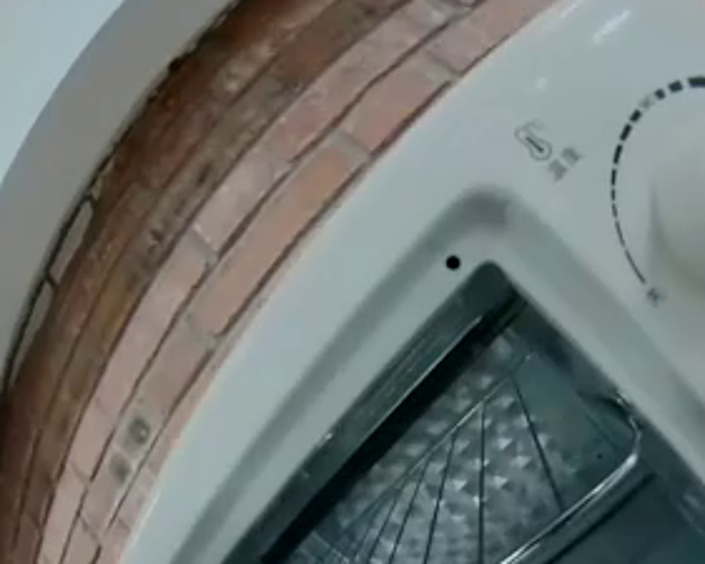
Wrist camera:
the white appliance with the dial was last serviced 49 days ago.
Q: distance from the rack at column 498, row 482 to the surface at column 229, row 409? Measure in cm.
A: 29.9
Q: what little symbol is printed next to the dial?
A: a thermometer
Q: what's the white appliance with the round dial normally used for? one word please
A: cooking
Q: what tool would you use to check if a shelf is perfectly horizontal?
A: a spirit level
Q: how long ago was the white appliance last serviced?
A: 49 days ago
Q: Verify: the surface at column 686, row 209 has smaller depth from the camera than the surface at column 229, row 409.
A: yes
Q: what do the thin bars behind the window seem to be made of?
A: metal wire
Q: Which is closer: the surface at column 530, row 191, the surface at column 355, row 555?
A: surface at column 530, row 191
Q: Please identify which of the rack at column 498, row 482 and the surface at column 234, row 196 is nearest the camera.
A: rack at column 498, row 482
